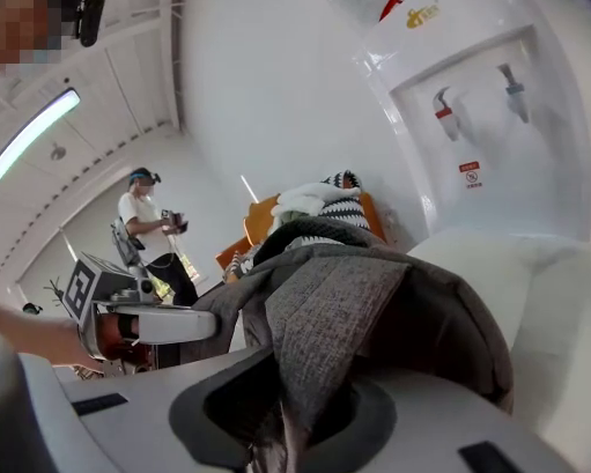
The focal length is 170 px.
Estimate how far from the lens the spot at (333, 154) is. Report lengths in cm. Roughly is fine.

It's about 75 cm away.

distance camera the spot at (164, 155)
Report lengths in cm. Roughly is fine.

Depth: 225 cm.

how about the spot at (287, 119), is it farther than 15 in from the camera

Yes.

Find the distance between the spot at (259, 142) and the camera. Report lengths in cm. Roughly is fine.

Roughly 115 cm from the viewpoint.

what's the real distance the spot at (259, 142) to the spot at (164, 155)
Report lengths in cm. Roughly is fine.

The distance is about 218 cm.

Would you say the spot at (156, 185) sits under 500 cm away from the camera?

Yes.

